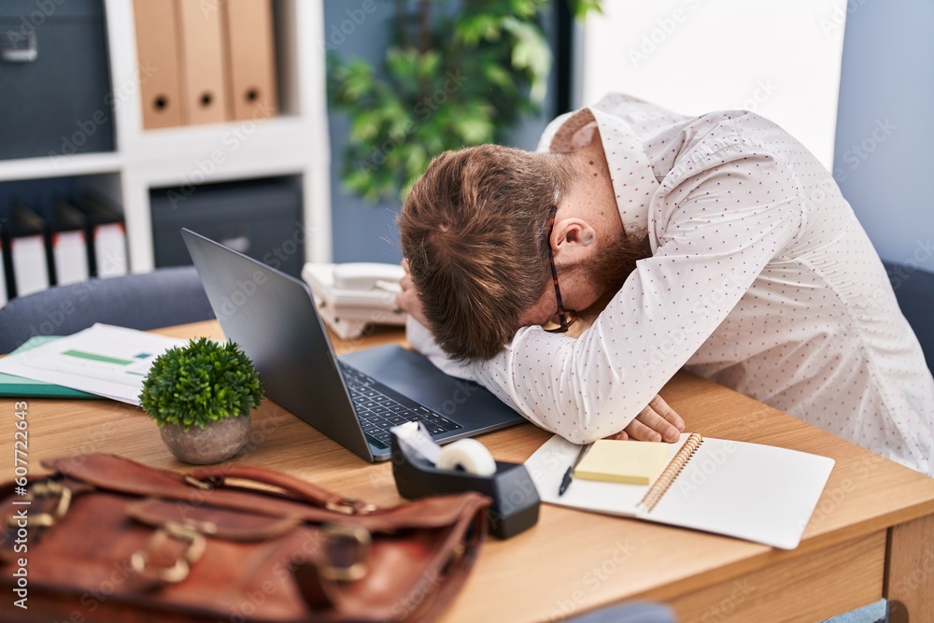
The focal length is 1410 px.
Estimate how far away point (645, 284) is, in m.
1.449
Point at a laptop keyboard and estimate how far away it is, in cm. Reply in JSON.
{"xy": [388, 409], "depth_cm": 153.9}
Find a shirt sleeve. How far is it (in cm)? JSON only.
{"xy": [653, 303], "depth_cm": 143.6}
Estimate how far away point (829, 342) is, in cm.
162.4
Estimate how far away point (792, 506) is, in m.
1.303
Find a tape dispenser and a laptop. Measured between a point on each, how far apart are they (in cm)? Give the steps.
Tape dispenser: pixel (463, 476), depth ≈ 126.4 cm
Laptop: pixel (332, 377), depth ≈ 137.7 cm
Gap in the image plane ≈ 15.3 cm
Depth gap = 137.7 − 126.4 = 11.3 cm
Straight-line distance = √(gap in the image plane² + depth gap²) = √(15.3² + 11.3²) = 19.0 cm
